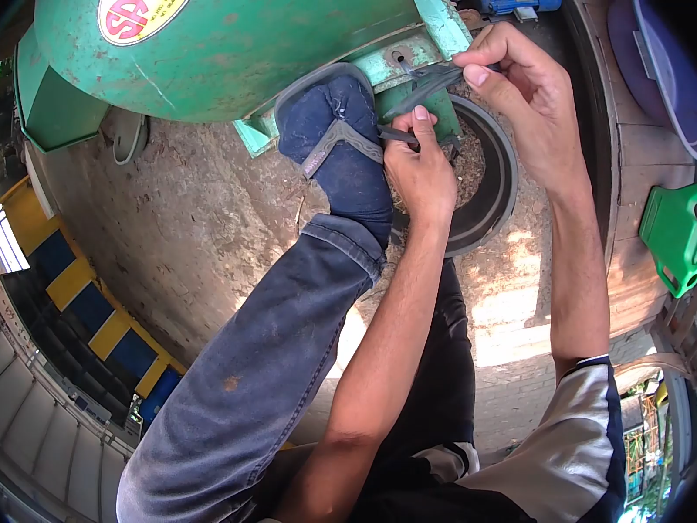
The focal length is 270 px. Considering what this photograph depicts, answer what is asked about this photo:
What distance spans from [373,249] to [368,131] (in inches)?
4.88

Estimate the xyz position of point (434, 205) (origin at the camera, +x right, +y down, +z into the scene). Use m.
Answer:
(0.086, -0.056, 0.253)

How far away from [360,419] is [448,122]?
0.377m

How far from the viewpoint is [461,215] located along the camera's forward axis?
3.130 ft

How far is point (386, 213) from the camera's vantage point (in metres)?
0.304

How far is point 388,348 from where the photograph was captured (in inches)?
10.54

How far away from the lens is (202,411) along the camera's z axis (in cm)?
15.6

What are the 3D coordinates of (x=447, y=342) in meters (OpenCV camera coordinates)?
(0.239, 0.191, 0.591)

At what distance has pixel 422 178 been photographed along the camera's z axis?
25.1cm

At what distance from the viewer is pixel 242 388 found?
0.588 ft

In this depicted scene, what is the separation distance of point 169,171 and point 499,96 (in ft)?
5.607

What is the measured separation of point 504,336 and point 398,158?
1.483 m

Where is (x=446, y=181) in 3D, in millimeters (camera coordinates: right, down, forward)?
(98, -80, 247)

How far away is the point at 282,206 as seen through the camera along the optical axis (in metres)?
1.237

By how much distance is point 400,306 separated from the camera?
26.9 centimetres

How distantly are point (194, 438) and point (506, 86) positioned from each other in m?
0.314

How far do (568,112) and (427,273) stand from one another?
20.4cm

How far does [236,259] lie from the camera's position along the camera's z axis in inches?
60.84
